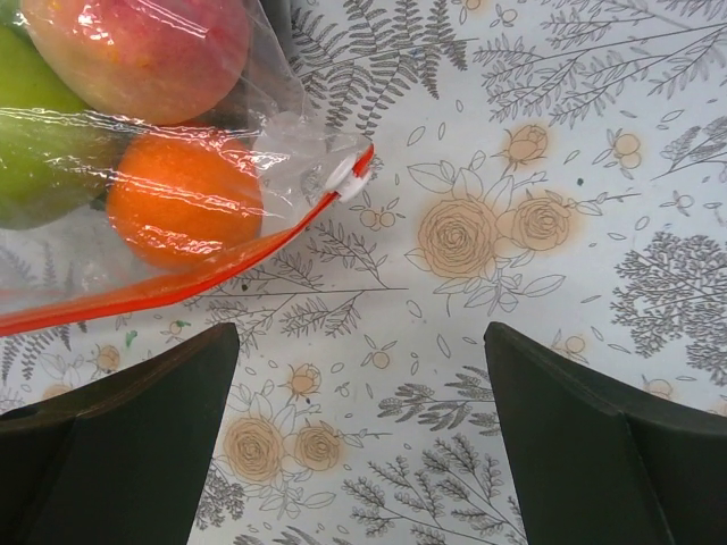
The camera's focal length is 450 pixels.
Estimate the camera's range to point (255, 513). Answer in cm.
26.5
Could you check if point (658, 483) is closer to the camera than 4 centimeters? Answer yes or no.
No
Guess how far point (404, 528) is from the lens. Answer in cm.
24.1
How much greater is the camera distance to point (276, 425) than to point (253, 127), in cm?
6.6
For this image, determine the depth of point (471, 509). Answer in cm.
23.1
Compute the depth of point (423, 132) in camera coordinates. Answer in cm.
23.2
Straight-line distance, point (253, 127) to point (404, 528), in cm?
21.8
